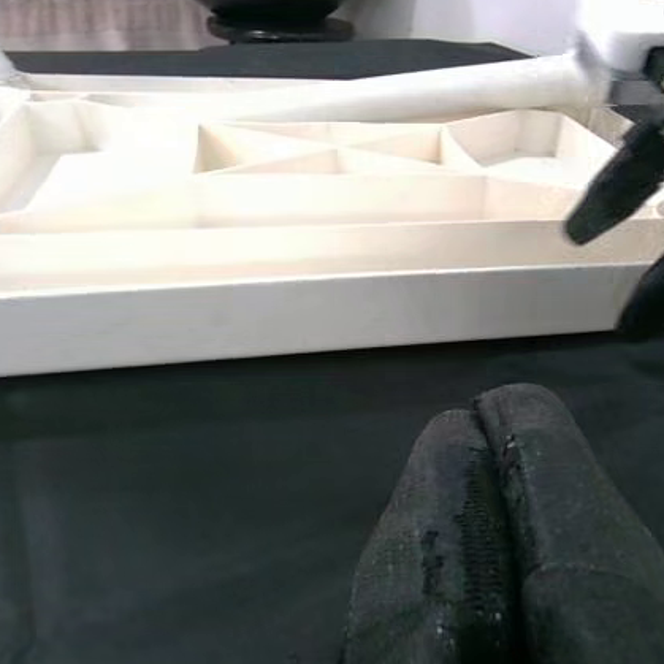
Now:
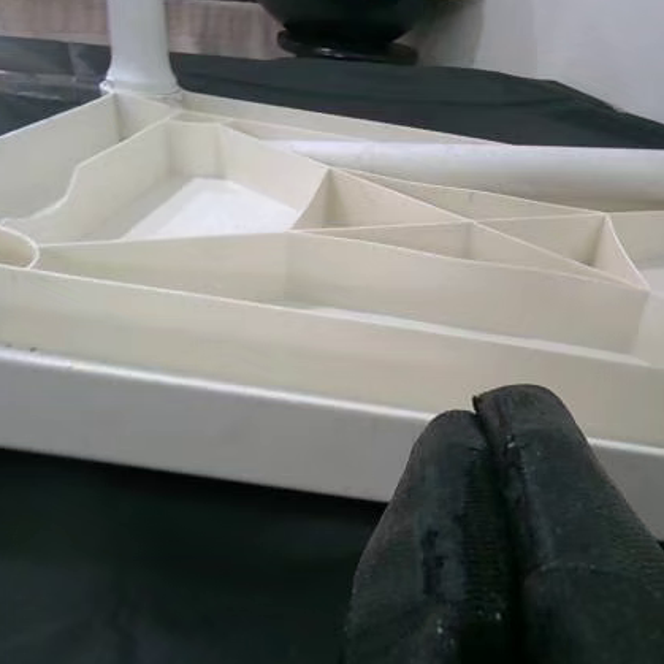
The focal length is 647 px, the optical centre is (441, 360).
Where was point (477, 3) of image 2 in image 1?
out of view
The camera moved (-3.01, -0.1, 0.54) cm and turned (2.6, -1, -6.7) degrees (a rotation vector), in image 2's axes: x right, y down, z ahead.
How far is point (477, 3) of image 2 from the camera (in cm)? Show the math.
In image 1: out of view, so can't triangulate
Depth by eye ≈ 108.5 cm
